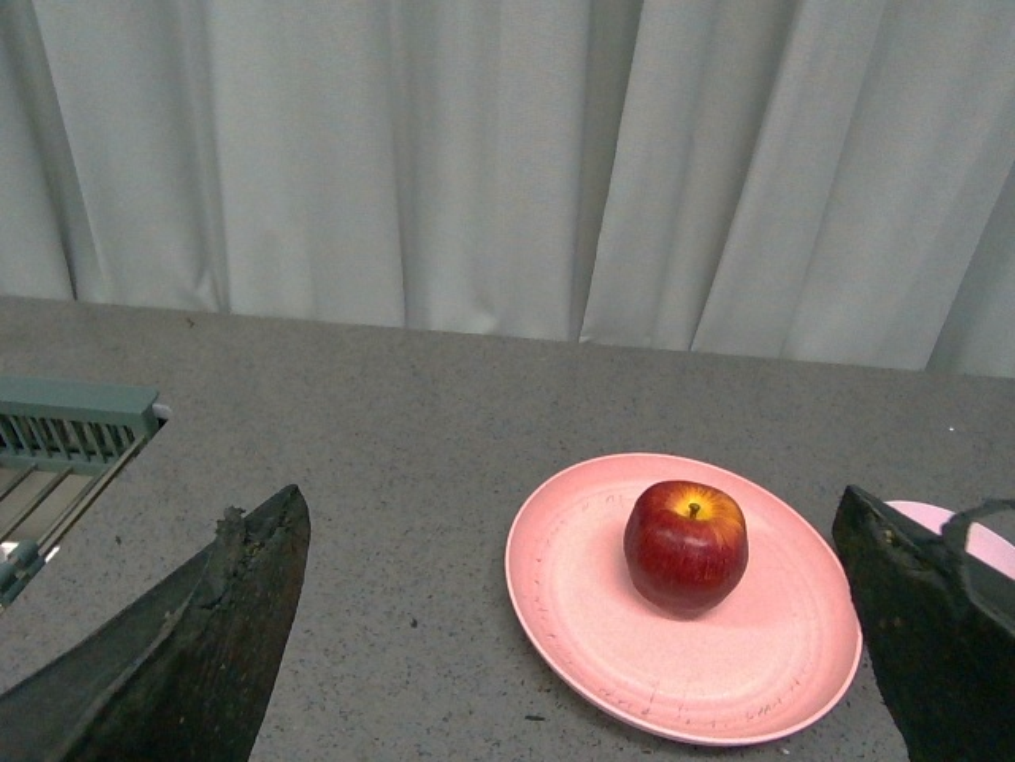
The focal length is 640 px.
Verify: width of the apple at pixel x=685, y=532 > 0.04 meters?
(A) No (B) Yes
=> (B) Yes
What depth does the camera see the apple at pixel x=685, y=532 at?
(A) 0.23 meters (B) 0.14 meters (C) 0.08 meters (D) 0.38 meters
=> (D) 0.38 meters
